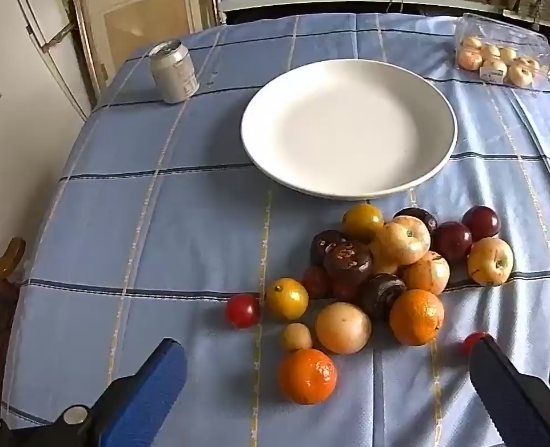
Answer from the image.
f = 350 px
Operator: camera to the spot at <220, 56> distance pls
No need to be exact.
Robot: Measured from the camera, the spot at <220, 56> is 23 in away.
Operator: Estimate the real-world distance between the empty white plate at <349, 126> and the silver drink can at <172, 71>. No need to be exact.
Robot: From the empty white plate at <349, 126> to the silver drink can at <172, 71> it is 11 in.
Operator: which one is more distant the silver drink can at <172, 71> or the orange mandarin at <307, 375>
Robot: Looking at the silver drink can at <172, 71> and the orange mandarin at <307, 375>, the one further back is the silver drink can.
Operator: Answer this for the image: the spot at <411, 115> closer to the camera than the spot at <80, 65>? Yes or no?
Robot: Yes
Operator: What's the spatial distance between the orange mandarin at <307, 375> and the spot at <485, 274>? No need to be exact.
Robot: The distance separating the orange mandarin at <307, 375> and the spot at <485, 274> is roughly 7 in.
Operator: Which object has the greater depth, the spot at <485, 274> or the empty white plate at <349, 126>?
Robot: Of the spot at <485, 274> and the empty white plate at <349, 126>, the more remote from the camera is the empty white plate at <349, 126>.
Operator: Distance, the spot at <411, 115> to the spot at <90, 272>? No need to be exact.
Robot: The distance from the spot at <411, 115> to the spot at <90, 272> is 17 in.
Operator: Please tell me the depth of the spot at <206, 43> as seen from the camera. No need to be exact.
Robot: The depth at the spot at <206, 43> is 25 in.
